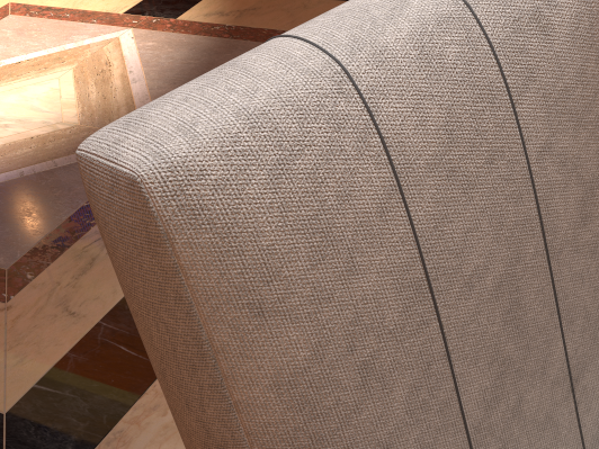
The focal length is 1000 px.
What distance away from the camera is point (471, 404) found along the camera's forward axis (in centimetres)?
92

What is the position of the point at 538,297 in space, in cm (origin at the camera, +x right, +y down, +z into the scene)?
(23, 7, 95)

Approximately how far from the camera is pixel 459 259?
0.86 metres

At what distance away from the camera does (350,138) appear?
78 centimetres

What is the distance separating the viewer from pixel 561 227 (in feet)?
3.10

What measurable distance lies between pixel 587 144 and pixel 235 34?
237 centimetres

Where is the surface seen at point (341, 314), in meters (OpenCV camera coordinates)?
(0.03, 0.07, 0.80)

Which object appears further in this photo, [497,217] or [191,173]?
[497,217]

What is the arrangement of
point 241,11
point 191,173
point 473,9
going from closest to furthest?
point 191,173
point 473,9
point 241,11

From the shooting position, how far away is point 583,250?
3.22 feet

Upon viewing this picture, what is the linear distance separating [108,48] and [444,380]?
2608mm

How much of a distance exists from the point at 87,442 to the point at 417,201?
1.21m

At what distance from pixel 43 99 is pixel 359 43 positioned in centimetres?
240

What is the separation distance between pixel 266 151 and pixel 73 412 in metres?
1.31

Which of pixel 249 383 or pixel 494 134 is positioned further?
pixel 494 134

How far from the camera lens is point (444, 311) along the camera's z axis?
2.84ft

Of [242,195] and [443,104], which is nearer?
[242,195]

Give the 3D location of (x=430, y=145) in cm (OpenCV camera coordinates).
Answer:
(11, -7, 82)

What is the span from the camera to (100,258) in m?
2.32

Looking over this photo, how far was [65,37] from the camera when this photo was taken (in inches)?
135

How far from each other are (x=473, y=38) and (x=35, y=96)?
2.44m

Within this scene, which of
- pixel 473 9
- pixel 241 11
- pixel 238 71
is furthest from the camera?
pixel 241 11

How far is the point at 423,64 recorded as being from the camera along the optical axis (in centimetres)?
82
